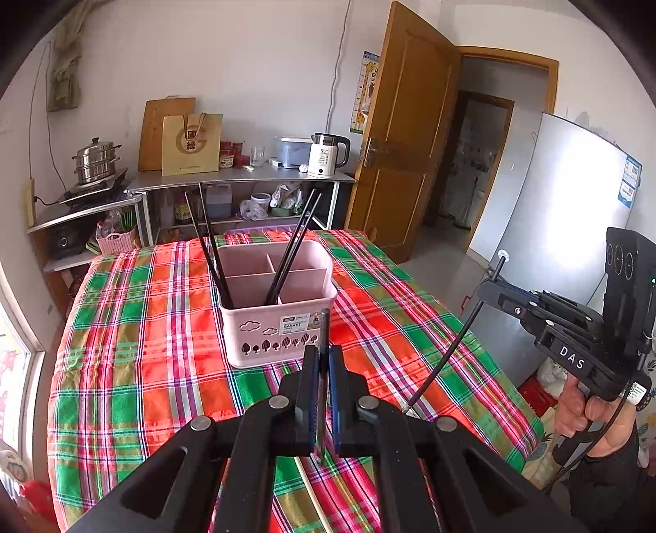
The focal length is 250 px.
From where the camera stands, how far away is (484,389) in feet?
1.144

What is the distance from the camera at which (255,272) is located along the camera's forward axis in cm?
35.2

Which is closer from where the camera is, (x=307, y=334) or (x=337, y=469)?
(x=337, y=469)

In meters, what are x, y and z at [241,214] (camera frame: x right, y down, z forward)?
(-0.515, -0.448, 1.457)

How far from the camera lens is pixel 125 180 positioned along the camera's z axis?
1.001 meters

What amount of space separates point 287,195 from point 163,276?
1226 mm

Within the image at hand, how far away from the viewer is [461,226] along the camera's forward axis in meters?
3.598

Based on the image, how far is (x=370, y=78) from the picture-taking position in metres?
1.335

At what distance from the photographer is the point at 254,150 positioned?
131.2cm

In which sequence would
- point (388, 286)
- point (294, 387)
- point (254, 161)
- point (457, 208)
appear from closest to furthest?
point (294, 387)
point (388, 286)
point (254, 161)
point (457, 208)

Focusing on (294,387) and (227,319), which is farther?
(227,319)

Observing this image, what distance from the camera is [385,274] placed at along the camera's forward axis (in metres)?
0.590

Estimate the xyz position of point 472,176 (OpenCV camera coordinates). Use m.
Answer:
(2.334, -1.751, 3.199)

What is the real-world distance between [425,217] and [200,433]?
3477mm

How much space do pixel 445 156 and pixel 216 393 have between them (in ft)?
11.523

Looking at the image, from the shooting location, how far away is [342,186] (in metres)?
1.376

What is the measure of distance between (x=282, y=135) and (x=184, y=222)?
820 mm

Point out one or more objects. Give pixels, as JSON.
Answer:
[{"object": "fridge door", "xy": [562, 246]}]
